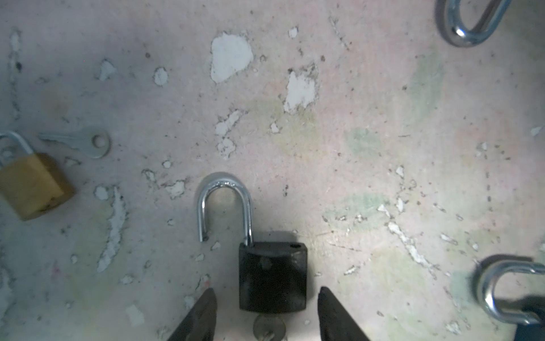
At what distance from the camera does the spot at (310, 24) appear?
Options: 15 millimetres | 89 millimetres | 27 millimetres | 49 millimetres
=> 89 millimetres
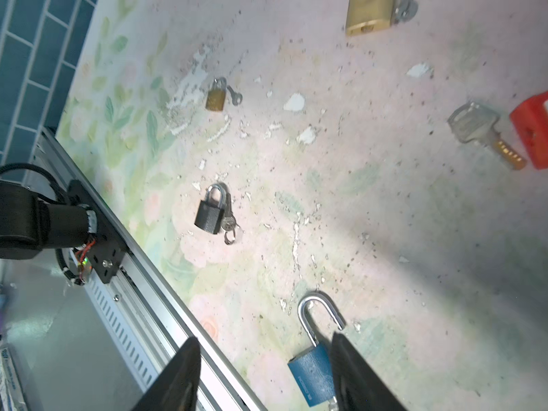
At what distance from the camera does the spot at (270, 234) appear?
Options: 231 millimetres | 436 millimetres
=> 231 millimetres
